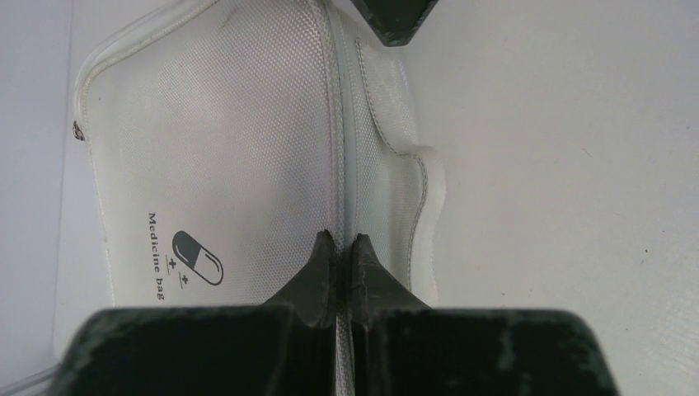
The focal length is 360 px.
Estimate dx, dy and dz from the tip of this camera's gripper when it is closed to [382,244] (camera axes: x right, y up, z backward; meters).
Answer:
(0.016, -0.002, -0.008)

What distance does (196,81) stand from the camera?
0.547 feet

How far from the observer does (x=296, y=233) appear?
150mm

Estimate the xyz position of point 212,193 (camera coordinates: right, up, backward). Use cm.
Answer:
(-6.9, 0.4, -17.4)

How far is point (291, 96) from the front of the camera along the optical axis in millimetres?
140

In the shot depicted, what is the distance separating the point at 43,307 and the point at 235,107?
627mm

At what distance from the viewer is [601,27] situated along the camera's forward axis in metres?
0.159

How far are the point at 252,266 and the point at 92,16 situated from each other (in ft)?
1.402

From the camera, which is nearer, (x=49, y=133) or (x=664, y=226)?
(x=664, y=226)

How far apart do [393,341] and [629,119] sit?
0.179m

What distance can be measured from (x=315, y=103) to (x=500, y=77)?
107 millimetres

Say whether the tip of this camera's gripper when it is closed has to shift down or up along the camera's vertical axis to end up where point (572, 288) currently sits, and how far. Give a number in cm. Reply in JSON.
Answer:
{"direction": "down", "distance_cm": 2.6}

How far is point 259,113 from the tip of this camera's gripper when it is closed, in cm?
6.6

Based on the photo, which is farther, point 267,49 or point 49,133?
point 49,133

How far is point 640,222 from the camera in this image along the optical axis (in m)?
0.158

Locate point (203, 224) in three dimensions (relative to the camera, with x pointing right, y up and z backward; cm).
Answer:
(-7.7, -1.2, -18.2)

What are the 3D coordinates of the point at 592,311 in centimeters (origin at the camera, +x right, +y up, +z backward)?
(11.7, -5.4, -17.2)

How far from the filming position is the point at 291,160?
0.145m

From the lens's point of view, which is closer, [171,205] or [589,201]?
[589,201]

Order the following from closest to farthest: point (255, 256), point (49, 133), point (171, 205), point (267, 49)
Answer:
point (267, 49) → point (255, 256) → point (171, 205) → point (49, 133)

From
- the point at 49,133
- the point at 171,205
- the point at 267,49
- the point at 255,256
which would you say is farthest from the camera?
the point at 49,133

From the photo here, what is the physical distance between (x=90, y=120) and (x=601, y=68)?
0.282m

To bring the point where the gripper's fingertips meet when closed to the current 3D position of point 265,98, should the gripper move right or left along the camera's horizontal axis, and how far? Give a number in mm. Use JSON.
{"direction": "left", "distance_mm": 34}

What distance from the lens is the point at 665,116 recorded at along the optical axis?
150 millimetres

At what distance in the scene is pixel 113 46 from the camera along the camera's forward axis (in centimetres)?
19.0

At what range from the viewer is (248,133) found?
0.155m

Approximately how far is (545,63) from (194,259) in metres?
0.205
